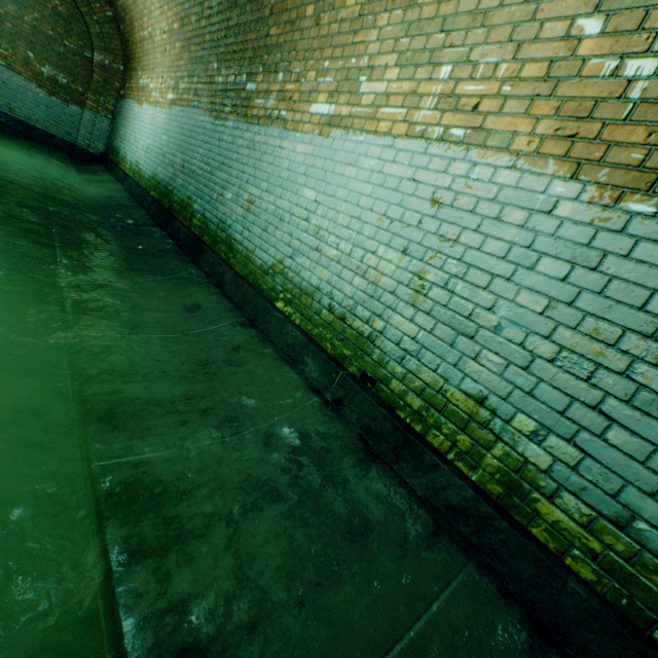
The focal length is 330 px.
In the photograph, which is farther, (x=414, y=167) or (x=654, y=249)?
(x=414, y=167)

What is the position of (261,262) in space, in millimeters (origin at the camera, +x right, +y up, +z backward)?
(-704, 694, -3441)

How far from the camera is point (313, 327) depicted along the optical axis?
278 cm

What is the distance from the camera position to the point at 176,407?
2066mm

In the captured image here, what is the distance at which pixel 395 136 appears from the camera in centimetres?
243

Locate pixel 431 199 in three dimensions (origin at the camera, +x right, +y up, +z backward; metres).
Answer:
(0.67, 0.85, -2.16)

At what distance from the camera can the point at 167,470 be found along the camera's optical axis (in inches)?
64.9

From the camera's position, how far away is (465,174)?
79.4 inches

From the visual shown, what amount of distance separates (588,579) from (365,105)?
3.25m

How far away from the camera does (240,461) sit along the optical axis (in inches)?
73.1

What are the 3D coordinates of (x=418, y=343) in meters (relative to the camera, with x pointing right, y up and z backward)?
(0.57, -0.09, -2.09)

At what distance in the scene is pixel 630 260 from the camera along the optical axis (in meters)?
1.44

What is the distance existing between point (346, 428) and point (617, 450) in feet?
4.41

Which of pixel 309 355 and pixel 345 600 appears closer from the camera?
pixel 345 600

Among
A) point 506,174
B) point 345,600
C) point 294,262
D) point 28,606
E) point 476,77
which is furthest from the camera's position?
point 294,262

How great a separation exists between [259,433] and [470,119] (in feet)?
7.68

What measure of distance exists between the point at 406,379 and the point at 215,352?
1556 millimetres

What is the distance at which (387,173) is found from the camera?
2441mm

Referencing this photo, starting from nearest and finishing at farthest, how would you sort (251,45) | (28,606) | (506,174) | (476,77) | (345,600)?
(28,606), (345,600), (506,174), (476,77), (251,45)

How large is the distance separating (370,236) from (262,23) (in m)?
3.37

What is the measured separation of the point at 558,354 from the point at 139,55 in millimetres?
11081

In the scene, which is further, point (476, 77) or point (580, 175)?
point (476, 77)

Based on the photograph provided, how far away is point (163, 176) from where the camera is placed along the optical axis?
6008 millimetres
